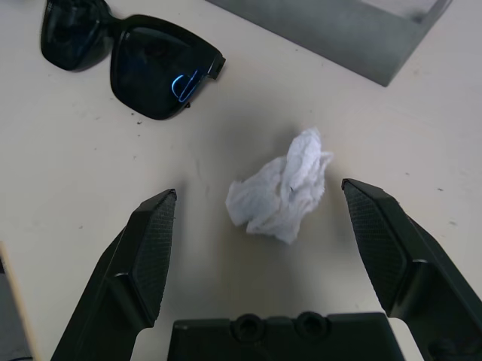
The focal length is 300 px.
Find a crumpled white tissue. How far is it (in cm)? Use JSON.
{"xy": [282, 192], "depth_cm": 14.5}
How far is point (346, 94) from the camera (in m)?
0.17
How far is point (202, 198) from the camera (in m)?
0.16
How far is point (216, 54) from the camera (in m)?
0.17
